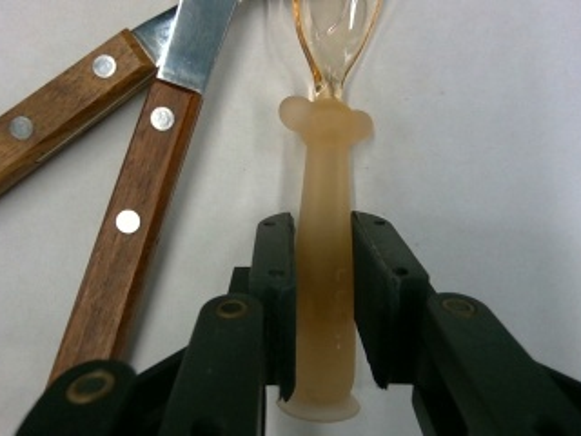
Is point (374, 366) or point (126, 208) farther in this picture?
point (126, 208)

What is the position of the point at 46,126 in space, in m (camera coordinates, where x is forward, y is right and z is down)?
(0.101, -0.063, -0.024)

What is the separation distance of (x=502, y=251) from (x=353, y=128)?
60 millimetres

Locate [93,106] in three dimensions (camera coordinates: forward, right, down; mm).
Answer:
(102, -51, -29)

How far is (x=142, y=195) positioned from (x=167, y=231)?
0.62 inches

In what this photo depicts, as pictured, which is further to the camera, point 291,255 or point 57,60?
point 57,60

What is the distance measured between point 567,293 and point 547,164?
0.037m

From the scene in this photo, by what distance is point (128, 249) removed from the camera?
0.100 metres

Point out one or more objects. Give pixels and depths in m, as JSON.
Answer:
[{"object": "amber plastic fork", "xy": [322, 273], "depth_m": 0.084}]

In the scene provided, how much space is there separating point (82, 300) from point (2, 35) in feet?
0.269

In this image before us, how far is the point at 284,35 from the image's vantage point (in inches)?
4.46

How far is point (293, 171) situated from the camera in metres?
0.113

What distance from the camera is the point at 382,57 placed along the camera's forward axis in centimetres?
11.5

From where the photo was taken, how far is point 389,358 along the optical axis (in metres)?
0.071

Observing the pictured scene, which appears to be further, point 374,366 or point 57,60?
point 57,60

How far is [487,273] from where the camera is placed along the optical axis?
0.112m

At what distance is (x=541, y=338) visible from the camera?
0.111 meters

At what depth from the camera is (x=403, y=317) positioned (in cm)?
6.9
